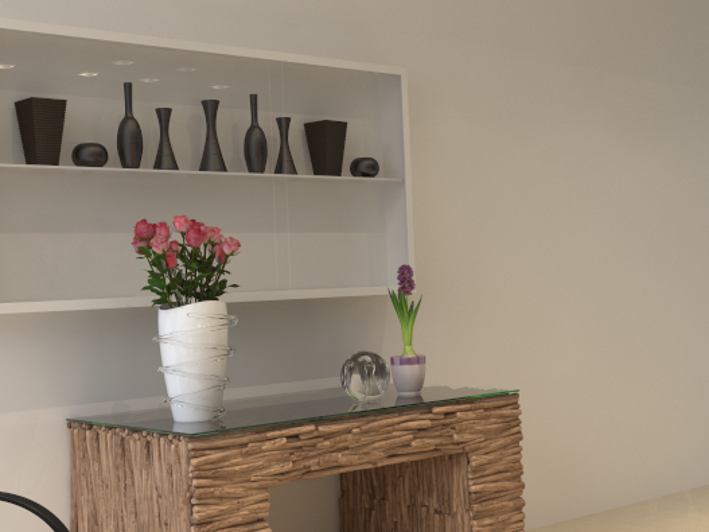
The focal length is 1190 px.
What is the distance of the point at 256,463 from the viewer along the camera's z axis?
3.58m

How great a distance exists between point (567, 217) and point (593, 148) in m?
0.41

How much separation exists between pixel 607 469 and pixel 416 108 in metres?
2.09

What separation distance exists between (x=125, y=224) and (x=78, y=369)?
520 mm

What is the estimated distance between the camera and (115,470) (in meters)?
3.78

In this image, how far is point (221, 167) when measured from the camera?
4269 mm

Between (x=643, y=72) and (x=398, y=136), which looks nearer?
(x=398, y=136)

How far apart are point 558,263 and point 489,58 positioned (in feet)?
3.40

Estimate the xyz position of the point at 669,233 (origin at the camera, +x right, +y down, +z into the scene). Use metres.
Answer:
(1.67, -0.17, 6.28)

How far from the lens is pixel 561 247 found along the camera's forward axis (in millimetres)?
5710

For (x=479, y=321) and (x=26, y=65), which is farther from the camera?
(x=479, y=321)

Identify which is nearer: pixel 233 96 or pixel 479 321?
pixel 233 96

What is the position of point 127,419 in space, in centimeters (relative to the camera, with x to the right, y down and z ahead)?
(-74, 50, 391)

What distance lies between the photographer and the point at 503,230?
545 centimetres

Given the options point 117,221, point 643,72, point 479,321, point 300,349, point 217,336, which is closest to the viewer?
point 217,336

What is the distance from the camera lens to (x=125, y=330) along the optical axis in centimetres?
419

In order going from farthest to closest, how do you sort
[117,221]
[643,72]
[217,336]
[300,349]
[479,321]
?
1. [643,72]
2. [479,321]
3. [300,349]
4. [117,221]
5. [217,336]

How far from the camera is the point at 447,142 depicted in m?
5.24

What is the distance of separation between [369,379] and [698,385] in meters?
2.96

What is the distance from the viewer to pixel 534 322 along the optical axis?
556 centimetres

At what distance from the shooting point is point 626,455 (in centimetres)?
597

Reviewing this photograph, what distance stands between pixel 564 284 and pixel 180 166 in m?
2.28

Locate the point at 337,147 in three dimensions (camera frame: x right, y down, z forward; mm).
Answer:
(-67, -458, 4614)
